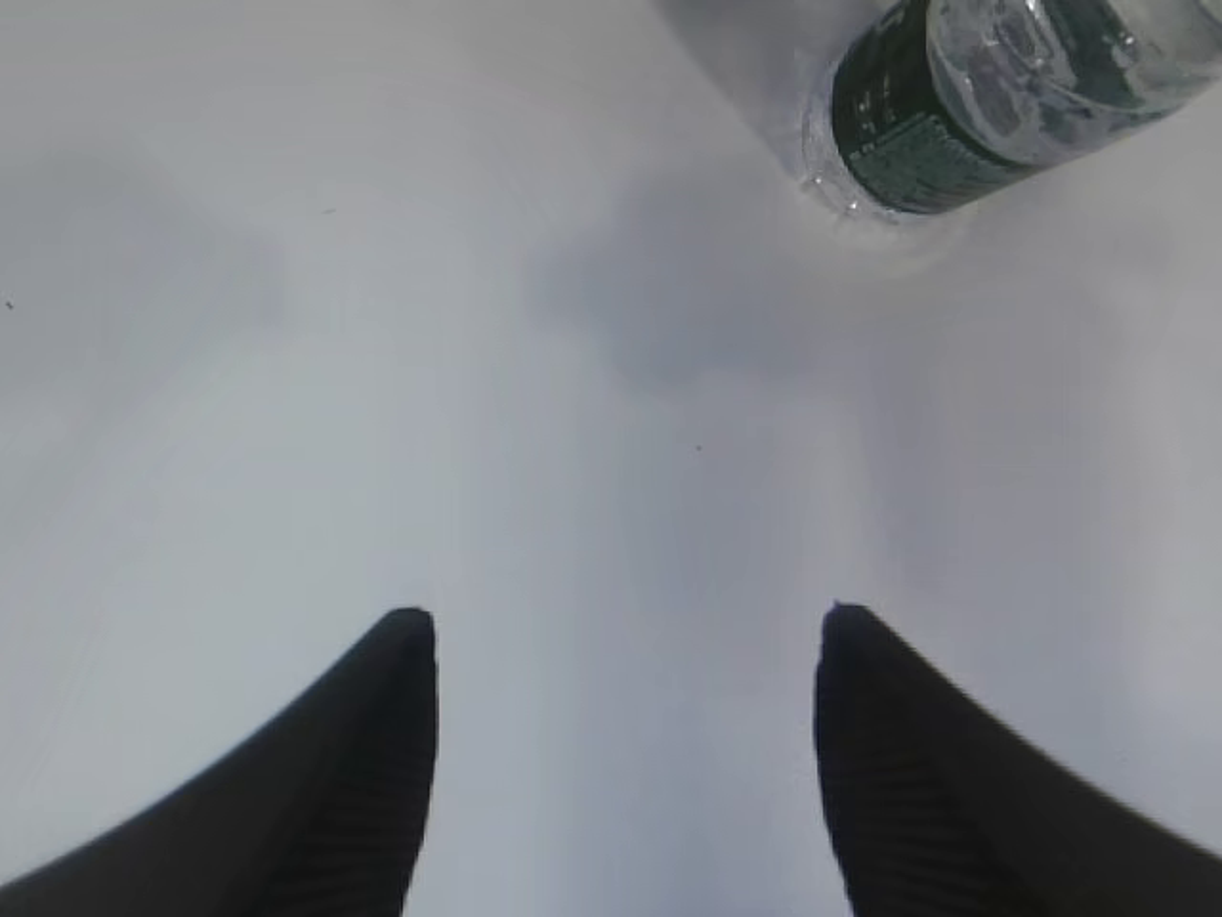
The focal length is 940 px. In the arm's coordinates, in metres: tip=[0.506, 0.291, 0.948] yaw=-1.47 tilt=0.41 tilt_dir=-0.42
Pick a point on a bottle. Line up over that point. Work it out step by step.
Bottle: pixel (961, 96)
Spot straight below the gripper: (501, 533)
Gap right in the picture ≈ 0.104 m
Gap up in the picture ≈ 0.116 m
Picture right, in the arm's axes = (cos(yaw), sin(yaw)) = (cos(-1.47), sin(-1.47)) = (0.101, -0.995)
Picture up, in the arm's axes = (-sin(yaw), cos(yaw)) = (0.995, 0.101)
Move = gap right × picture right + gap up × picture up = 0.104 × (0.101, -0.995) + 0.116 × (0.995, 0.101) = (0.126, -0.092) m
Goal = tip + move = (0.506, 0.291) + (0.126, -0.092) = (0.632, 0.199) m
Distance to move = √(0.126² + (-0.092)²) = 0.156 m
Lined up before moving (within 0.02 m)? 0.156 ≥ 0.02, so no
